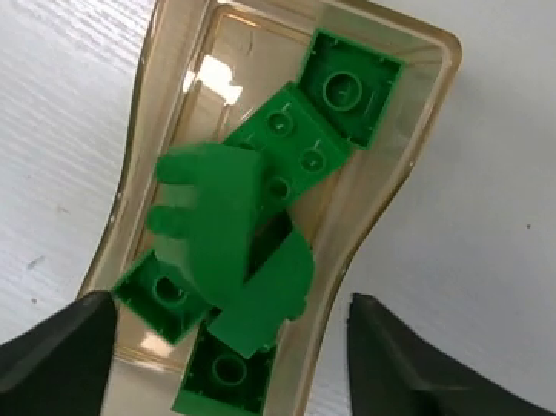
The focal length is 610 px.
Distance from the fingertips to the light tan container located at x=234, y=20: 0.117 m.
Distance from the fingertips to the curved dark green lego located at x=203, y=220: 0.041 m.
